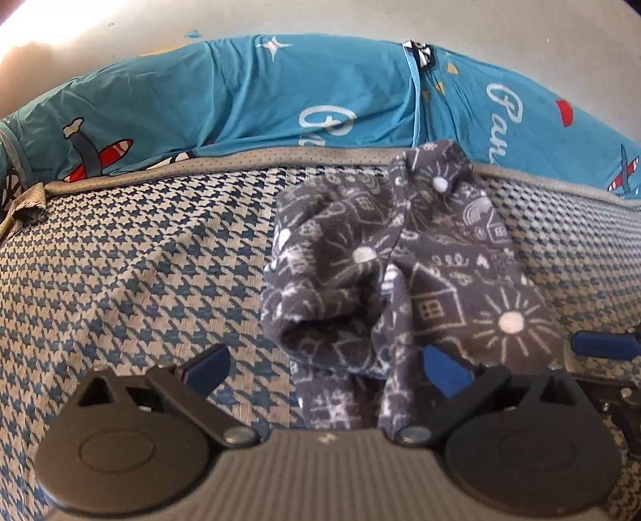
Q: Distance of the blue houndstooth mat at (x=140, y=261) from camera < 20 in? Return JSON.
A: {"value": true}
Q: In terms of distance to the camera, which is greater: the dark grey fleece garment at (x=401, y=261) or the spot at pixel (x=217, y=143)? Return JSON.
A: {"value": "spot at pixel (x=217, y=143)"}
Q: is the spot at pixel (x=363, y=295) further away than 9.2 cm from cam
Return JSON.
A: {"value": true}
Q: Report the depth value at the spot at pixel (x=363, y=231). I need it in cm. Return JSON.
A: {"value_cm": 20.6}
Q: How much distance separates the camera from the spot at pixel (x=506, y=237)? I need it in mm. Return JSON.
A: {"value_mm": 255}
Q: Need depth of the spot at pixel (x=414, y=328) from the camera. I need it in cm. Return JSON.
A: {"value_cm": 17.4}
